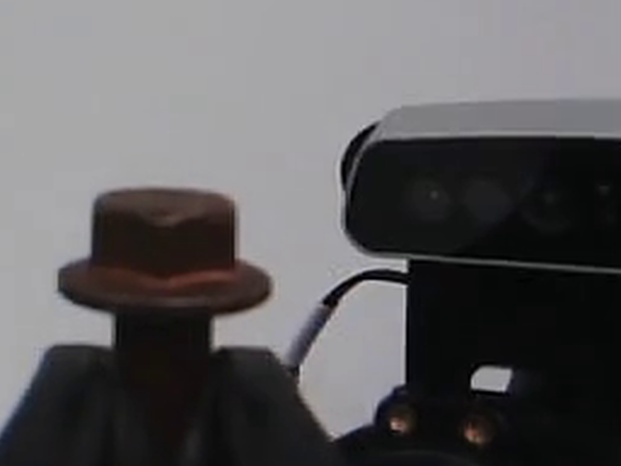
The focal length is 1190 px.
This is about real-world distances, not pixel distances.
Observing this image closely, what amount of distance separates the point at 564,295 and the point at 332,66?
34.3 cm

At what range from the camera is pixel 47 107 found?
55.4 centimetres

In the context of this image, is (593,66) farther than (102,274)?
Yes

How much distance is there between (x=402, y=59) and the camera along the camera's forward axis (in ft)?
1.727

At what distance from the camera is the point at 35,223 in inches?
22.70

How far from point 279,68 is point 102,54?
0.271ft

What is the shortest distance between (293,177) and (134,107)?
3.18 inches

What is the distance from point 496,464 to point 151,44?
382 mm

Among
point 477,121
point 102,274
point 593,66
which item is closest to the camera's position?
point 102,274

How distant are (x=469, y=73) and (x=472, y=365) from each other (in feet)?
1.092

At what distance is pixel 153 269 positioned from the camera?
0.343ft

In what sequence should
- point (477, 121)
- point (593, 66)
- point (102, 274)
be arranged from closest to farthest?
1. point (102, 274)
2. point (477, 121)
3. point (593, 66)

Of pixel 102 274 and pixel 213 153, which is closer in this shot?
pixel 102 274

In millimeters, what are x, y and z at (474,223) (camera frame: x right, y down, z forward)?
(25, -2, 195)

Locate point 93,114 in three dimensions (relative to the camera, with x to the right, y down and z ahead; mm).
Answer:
(-101, -55, 552)

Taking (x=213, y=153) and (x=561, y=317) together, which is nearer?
(x=561, y=317)

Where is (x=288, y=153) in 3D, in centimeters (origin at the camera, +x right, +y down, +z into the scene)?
(-1.0, -3.6, 54.8)

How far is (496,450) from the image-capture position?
0.190 meters

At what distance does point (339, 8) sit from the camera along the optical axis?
0.522 m

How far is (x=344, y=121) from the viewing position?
1.769 feet

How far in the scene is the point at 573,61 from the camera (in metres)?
0.518

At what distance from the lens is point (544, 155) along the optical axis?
0.619 ft

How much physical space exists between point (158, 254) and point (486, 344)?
111 millimetres
